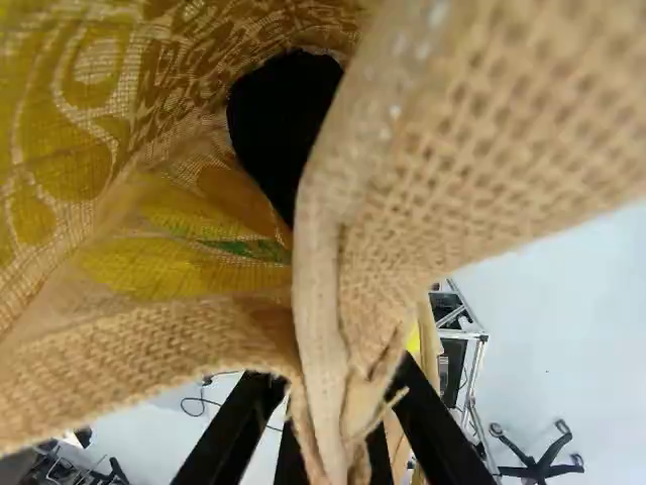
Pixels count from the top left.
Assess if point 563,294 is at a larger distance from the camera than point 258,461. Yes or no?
no

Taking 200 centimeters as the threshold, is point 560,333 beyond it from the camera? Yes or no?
no

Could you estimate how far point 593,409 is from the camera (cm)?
127

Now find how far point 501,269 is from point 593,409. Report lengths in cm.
102

